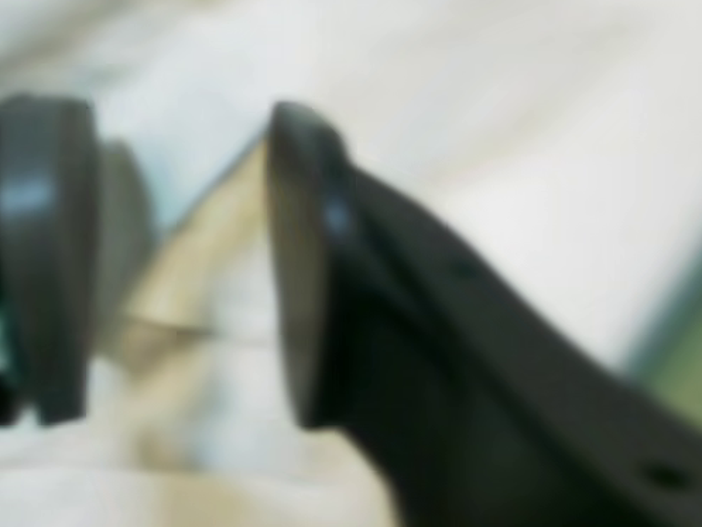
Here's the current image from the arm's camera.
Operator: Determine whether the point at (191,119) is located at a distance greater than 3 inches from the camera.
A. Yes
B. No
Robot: A.
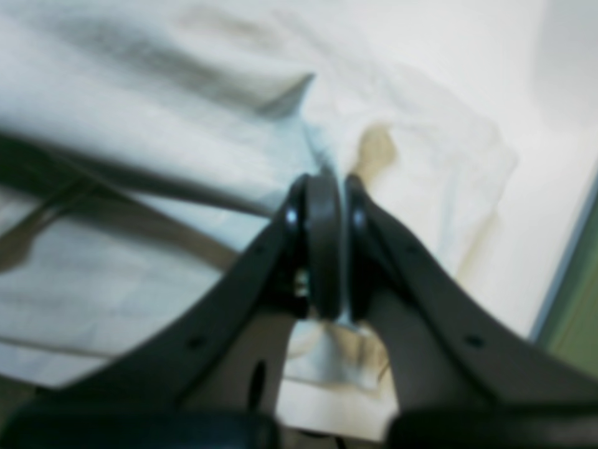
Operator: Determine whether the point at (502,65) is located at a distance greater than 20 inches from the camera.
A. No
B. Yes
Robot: A.
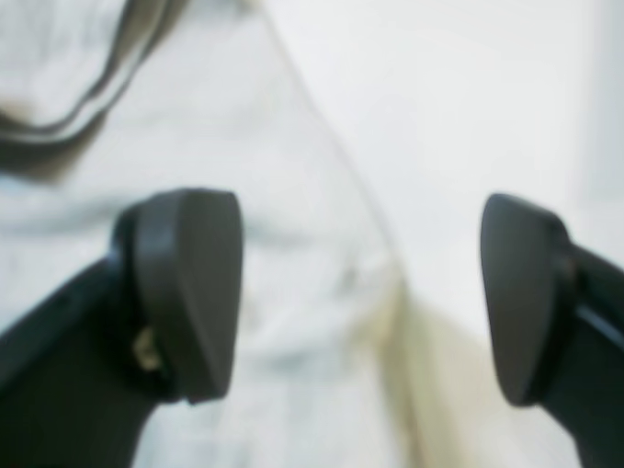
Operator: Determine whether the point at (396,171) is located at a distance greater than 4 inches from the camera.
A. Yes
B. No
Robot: A.
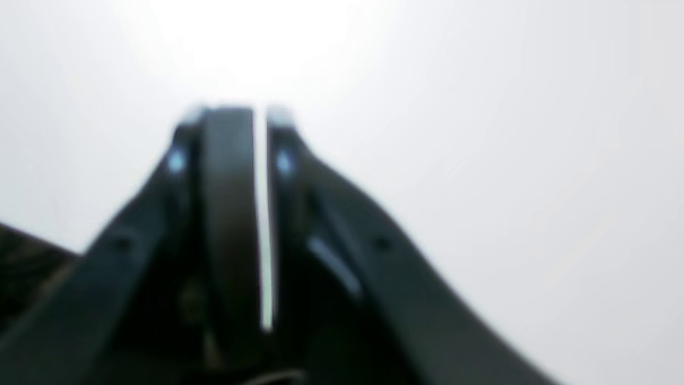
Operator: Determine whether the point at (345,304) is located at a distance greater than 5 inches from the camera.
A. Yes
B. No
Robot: B.
